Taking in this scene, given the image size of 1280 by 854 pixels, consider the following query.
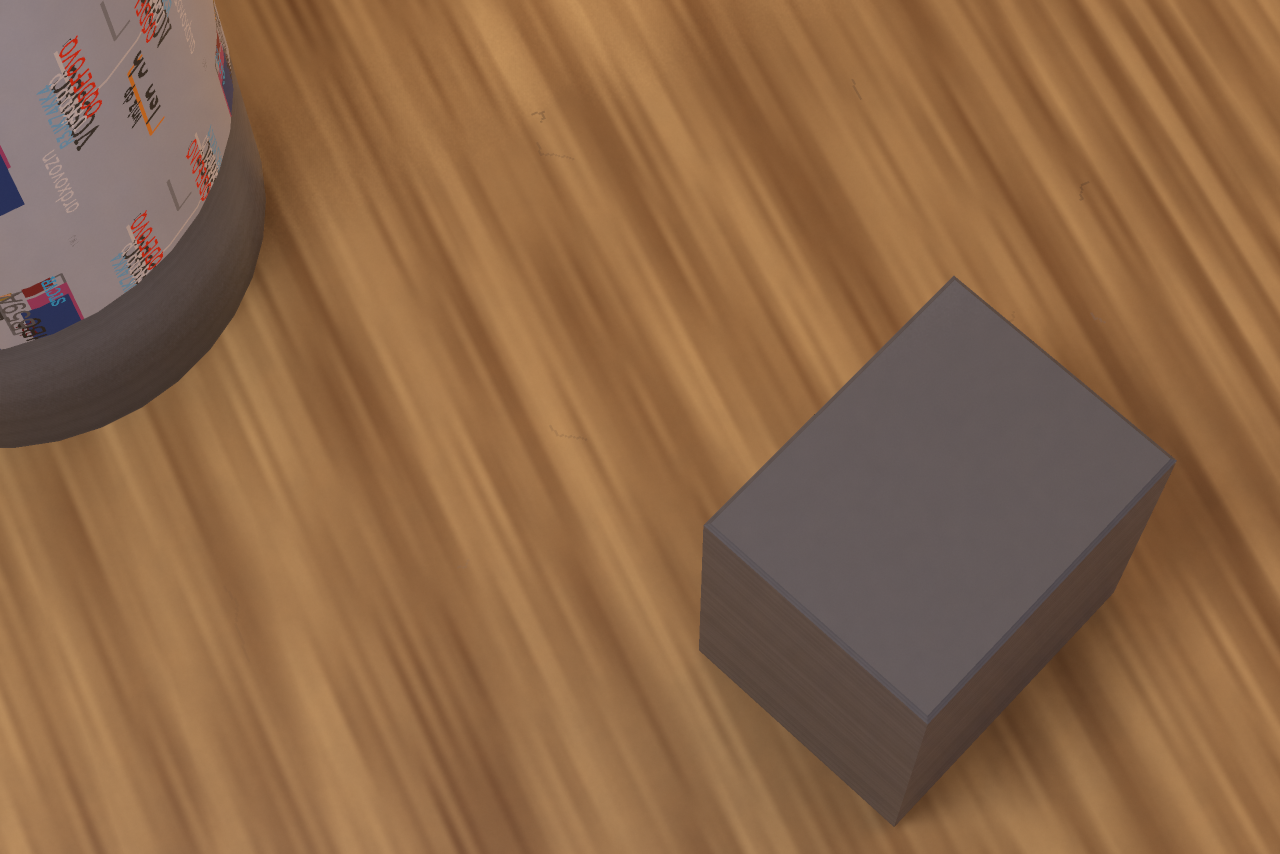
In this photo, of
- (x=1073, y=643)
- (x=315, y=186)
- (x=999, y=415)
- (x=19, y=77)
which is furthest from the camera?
(x=315, y=186)

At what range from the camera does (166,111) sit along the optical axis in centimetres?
41.0

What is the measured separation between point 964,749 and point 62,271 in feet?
0.530

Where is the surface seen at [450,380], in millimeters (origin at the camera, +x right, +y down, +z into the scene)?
(-33, -8, 472)

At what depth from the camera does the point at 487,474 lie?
46.6cm

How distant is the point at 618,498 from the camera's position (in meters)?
0.464

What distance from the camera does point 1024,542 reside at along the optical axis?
39.4 cm

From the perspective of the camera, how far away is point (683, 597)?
457 mm

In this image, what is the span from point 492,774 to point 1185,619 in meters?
0.117

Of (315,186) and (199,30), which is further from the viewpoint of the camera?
(315,186)

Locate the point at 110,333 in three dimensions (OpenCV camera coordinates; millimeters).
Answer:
(-85, -15, 442)

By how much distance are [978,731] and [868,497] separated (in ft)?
0.206

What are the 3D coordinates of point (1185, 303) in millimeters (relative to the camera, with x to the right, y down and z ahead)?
(95, -21, 476)

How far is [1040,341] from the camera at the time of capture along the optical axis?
0.474 metres

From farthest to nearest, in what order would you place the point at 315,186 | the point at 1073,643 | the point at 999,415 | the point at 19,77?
the point at 315,186
the point at 1073,643
the point at 999,415
the point at 19,77

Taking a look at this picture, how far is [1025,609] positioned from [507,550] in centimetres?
10.4

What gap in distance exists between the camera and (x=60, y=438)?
0.468m

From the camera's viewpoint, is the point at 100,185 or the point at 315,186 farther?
the point at 315,186

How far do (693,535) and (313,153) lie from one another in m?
0.099

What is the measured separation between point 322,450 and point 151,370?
1.25 inches

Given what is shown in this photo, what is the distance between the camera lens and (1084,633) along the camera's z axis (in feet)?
1.490

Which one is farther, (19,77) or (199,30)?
(199,30)

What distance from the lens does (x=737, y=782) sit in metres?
0.445
